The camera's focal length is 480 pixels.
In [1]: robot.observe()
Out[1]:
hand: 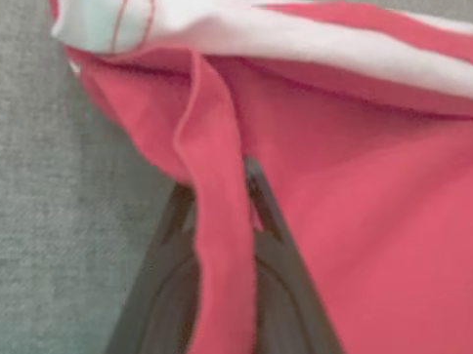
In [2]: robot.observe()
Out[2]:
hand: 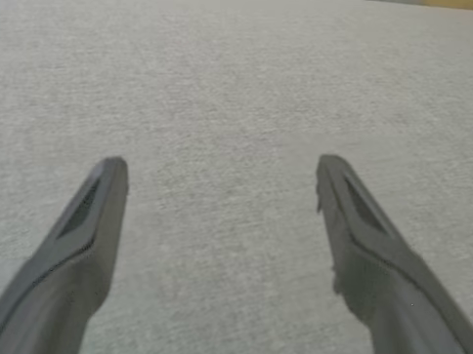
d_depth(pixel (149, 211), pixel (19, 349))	4 in
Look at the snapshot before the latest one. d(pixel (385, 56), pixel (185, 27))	2 in
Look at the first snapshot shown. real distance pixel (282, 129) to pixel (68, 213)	2 in
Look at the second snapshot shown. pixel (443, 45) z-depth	14 in
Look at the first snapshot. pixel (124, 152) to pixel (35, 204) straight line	1 in
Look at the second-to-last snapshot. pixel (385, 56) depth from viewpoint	5 in
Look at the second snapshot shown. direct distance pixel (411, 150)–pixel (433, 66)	5 in
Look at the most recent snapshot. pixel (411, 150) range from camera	9 in
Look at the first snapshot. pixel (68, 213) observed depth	4 in
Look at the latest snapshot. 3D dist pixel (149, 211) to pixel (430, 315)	4 in
